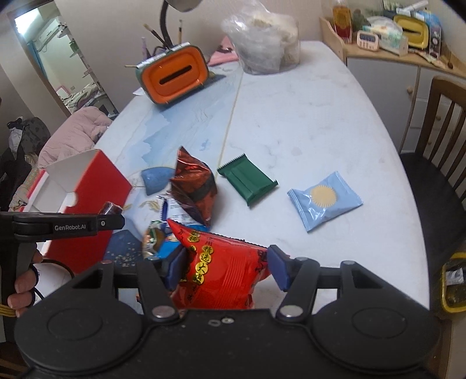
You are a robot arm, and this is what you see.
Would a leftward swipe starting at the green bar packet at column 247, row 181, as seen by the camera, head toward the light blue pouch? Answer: no
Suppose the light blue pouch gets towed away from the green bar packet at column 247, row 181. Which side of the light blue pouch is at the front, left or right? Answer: right
